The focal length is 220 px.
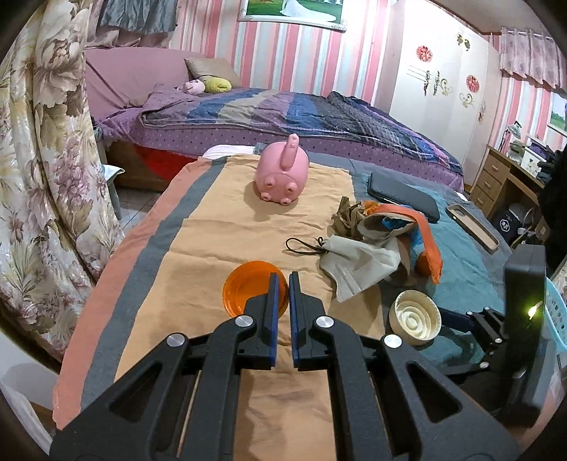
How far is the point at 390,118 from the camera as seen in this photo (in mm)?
1618

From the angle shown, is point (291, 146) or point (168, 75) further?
point (168, 75)

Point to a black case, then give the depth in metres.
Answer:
(402, 198), 0.344 metres

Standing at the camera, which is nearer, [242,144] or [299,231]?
[299,231]

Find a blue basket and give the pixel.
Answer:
[556, 319]

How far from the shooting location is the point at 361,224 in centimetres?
21.5

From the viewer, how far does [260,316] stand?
85mm

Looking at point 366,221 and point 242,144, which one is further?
point 242,144

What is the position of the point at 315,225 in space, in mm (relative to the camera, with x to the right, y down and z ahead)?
(41, 0, 276)

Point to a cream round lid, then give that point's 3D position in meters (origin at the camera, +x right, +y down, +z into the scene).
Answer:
(414, 321), at (0.131, 0.095, 0.175)

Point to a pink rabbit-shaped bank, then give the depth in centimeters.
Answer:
(283,174), 27.8 centimeters

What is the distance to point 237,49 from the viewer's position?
2.029 m

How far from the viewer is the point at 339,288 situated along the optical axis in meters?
0.182

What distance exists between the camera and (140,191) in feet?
3.621

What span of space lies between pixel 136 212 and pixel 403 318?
3.962ft

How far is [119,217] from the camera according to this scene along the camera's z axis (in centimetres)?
48.6

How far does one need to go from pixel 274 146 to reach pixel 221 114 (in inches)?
29.13

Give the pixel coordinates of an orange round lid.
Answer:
(247,292)

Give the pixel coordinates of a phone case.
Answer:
(473, 227)

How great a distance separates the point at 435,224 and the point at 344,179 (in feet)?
0.623

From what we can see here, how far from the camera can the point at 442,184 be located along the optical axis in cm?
47.1

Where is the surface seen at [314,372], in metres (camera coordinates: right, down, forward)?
(0.023, 0.107, 0.133)

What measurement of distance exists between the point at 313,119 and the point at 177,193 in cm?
77.5
